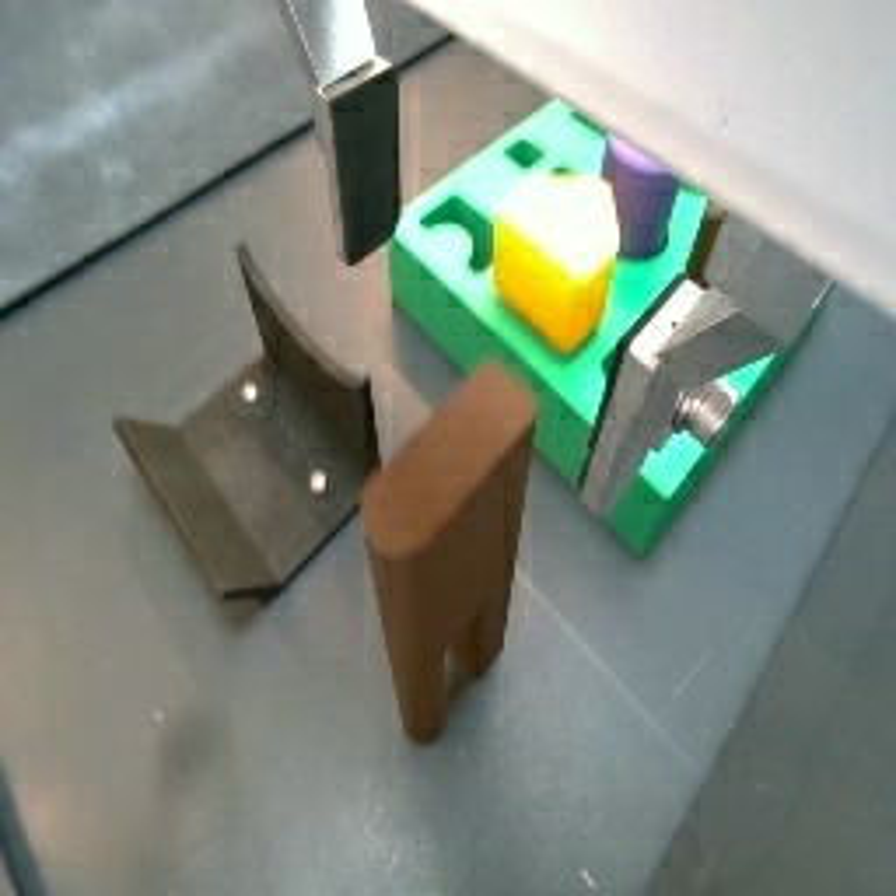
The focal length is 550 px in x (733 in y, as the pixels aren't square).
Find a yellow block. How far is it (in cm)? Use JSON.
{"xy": [554, 236], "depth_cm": 29.0}
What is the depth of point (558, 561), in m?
0.32
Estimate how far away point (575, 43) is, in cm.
7.5
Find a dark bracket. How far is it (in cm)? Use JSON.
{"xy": [264, 474], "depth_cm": 33.8}
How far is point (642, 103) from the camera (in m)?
0.07
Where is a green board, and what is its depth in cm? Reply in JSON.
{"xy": [439, 253], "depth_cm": 36.3}
